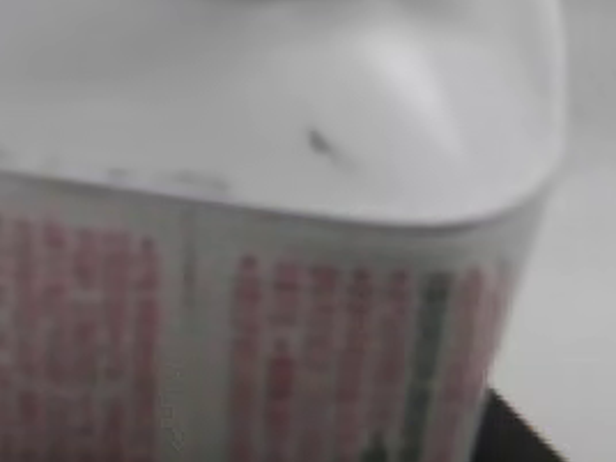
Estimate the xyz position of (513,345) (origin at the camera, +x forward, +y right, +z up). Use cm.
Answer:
(20.0, 3.5, -1.9)

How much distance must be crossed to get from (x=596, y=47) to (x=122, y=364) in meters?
0.22

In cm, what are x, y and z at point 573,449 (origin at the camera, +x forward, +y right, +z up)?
(18.4, 4.0, -3.3)

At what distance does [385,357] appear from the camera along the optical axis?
0.281 ft

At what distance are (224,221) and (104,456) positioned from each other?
24mm

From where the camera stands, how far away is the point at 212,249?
0.08 metres

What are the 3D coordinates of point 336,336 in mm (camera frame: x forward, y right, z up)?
(84, 2, -8)

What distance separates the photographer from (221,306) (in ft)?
0.27

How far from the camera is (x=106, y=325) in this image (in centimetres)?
8.3

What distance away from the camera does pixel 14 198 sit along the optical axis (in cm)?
8.0

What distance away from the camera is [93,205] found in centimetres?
7.9

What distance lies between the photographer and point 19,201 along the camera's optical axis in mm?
80

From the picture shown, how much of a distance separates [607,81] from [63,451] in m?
0.21

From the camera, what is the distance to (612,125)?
25.5cm

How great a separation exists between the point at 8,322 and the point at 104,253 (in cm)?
1.1

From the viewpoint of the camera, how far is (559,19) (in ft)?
0.94

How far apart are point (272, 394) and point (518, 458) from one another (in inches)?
1.09
